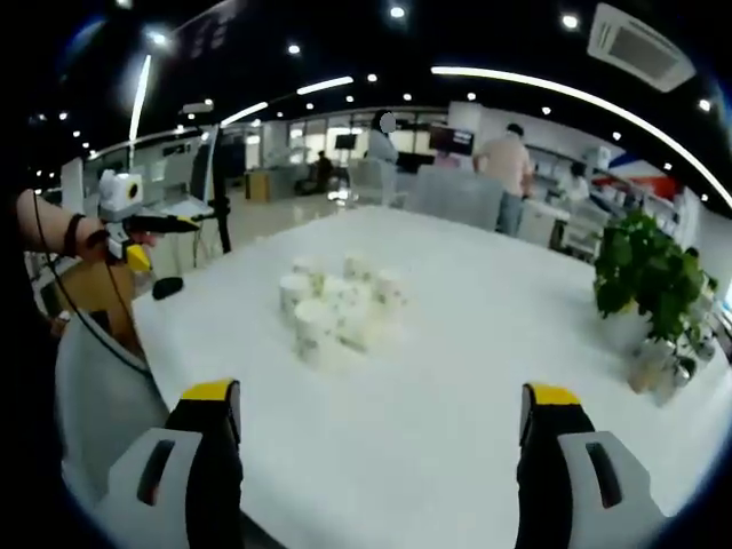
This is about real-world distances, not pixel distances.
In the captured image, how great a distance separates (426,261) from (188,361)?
2.025 ft

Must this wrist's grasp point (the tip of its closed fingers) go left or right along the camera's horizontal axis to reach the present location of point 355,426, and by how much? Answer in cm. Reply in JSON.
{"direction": "left", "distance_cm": 3.9}

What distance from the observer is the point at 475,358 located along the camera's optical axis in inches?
13.99

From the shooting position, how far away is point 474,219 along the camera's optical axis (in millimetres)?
1062

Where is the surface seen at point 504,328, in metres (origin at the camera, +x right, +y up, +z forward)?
(0.246, -0.097, 0.422)

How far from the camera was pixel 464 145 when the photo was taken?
2.652 meters

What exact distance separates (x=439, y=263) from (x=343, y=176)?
5.371 meters

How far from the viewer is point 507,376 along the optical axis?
31.7 cm

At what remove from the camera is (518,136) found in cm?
187.4

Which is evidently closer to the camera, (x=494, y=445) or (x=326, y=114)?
(x=494, y=445)

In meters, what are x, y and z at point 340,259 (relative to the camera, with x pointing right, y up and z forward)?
(-0.104, 0.054, 0.652)

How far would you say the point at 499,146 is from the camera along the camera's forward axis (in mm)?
1948

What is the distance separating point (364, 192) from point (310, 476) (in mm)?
2320

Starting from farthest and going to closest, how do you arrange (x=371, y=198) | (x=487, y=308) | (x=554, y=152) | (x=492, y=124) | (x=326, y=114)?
1. (x=326, y=114)
2. (x=492, y=124)
3. (x=554, y=152)
4. (x=371, y=198)
5. (x=487, y=308)

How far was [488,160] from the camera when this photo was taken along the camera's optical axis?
6.752 ft

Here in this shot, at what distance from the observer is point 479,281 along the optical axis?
0.586 meters

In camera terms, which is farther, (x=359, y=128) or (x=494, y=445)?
(x=359, y=128)

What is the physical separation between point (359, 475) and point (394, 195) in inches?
87.19

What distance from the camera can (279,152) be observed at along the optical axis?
15.590ft

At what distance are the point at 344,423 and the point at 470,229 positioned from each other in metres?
0.993

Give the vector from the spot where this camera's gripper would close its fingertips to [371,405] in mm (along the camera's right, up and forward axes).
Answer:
(-21, -104, 149)

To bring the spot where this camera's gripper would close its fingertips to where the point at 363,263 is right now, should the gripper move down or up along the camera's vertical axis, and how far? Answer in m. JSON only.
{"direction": "up", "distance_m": 0.085}

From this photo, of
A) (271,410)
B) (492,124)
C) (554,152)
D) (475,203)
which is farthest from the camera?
(492,124)

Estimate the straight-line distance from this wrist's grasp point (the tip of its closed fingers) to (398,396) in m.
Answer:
0.192

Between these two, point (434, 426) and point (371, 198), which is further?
point (371, 198)

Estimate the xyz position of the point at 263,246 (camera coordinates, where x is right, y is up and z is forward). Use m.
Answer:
(-0.366, 0.103, 0.708)

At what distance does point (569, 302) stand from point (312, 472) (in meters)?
0.694
